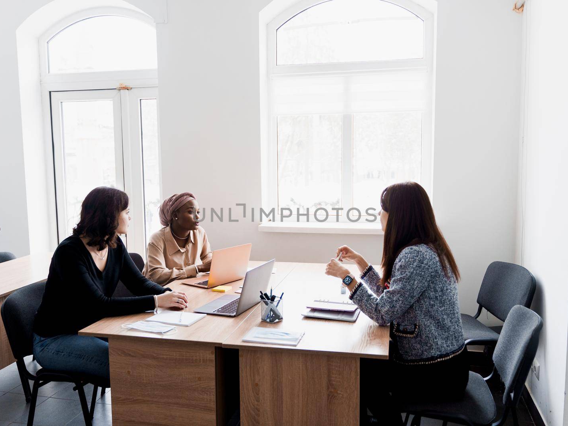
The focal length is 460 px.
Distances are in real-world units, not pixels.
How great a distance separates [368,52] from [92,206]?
2.76 m

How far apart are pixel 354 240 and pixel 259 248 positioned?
0.85 m

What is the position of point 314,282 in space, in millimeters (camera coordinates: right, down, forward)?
(186, 427, 2826)

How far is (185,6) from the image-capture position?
399cm

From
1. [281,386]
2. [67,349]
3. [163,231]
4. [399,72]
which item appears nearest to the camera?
[281,386]

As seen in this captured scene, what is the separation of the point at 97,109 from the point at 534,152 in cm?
388

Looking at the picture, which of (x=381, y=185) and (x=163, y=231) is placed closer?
(x=163, y=231)

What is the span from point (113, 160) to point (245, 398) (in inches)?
133

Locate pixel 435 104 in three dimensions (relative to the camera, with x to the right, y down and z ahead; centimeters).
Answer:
(118, -85, 359)

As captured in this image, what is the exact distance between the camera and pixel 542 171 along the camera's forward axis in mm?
2635

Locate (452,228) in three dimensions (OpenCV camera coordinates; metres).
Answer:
(1.33, 0.12, 3.63)

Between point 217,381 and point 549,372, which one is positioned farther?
point 549,372

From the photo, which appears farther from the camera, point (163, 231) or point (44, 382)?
point (163, 231)

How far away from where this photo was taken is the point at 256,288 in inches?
89.7

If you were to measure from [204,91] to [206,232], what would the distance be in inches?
49.1

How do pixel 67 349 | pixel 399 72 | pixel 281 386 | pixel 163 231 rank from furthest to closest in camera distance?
pixel 399 72, pixel 163 231, pixel 67 349, pixel 281 386

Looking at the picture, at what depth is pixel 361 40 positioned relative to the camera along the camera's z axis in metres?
4.00

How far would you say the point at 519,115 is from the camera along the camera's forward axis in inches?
136

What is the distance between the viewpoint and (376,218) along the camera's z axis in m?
4.08

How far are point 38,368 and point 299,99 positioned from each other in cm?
297

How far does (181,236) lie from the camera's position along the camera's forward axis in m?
3.13

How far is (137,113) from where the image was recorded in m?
4.46

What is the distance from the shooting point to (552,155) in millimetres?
2412
